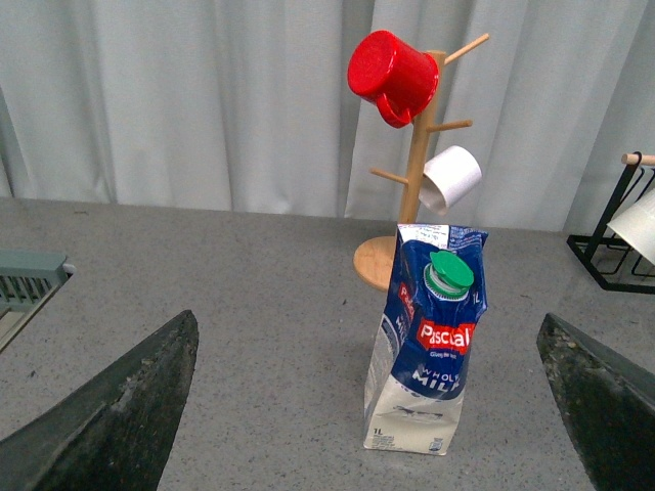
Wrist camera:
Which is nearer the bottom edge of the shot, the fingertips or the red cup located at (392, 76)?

The fingertips are closer to the bottom edge than the red cup located at (392, 76).

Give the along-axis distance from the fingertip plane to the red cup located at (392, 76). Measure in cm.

Around 34.4 centimeters to go.

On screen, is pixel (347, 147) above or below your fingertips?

In the image, pixel (347, 147) is above the fingertips.

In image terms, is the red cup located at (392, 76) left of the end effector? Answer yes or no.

No.

